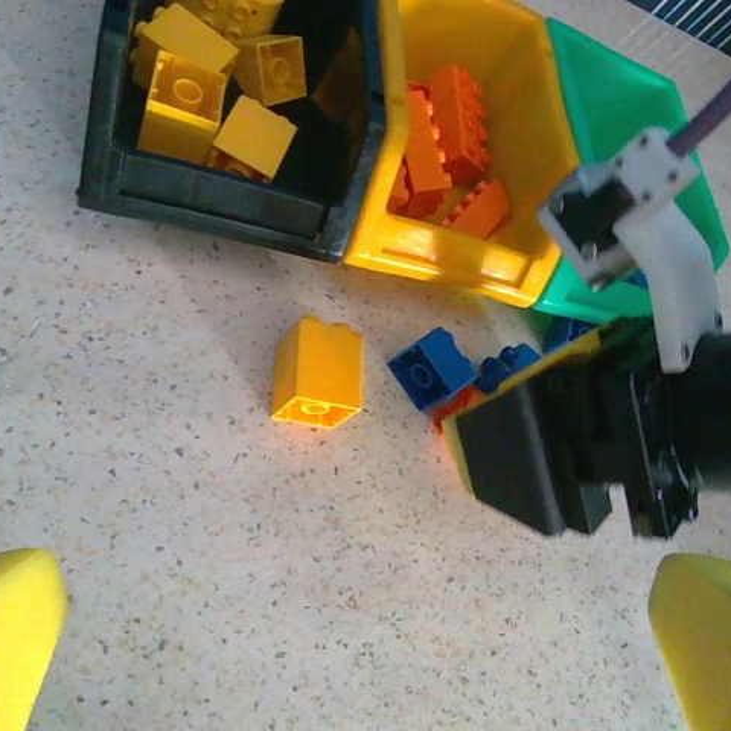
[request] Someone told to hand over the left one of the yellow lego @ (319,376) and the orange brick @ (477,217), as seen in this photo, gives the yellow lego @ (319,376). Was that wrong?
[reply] No
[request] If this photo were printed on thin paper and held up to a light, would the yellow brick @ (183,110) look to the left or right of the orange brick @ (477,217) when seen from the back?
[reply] Right
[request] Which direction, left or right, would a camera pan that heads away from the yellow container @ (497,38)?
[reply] Left
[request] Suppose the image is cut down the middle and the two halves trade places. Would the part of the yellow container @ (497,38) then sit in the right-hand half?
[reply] No
